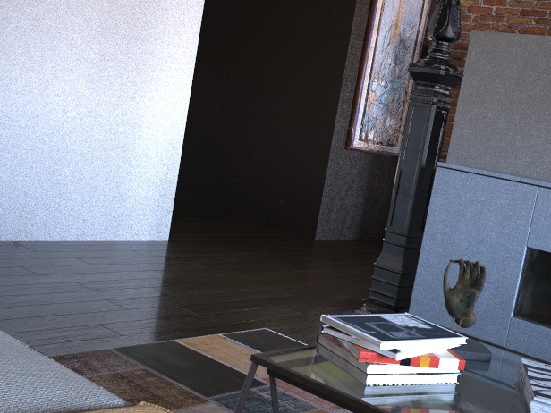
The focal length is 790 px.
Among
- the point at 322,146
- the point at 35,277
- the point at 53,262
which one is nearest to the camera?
the point at 35,277

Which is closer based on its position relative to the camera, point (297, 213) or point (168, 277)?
point (168, 277)

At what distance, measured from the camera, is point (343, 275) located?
5.01m

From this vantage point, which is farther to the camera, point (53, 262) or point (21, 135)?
point (21, 135)

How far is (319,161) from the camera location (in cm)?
634

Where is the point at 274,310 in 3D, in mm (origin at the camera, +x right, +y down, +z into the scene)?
(-5, 501, 3803)

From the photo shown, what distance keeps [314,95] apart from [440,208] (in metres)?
3.14

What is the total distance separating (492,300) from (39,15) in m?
2.76

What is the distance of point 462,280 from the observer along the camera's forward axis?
209 cm

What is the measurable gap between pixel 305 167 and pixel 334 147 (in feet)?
1.00

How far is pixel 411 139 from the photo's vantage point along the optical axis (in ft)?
12.3

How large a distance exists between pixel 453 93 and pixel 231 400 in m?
4.88

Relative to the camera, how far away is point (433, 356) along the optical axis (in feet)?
5.34

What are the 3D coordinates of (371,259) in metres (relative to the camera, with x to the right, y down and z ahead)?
(0.72, 0.40, 5.86)

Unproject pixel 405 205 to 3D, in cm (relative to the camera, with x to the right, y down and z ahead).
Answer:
(62, -1, 376)

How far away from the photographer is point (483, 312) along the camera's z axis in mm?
3270

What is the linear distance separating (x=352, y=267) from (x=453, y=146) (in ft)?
4.44

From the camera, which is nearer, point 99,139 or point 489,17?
point 99,139

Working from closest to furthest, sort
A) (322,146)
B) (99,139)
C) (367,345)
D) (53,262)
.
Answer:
(367,345) < (53,262) < (99,139) < (322,146)

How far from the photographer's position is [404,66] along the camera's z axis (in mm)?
6688

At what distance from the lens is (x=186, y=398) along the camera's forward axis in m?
2.46

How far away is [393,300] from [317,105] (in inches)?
114

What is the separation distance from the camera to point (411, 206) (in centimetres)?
373
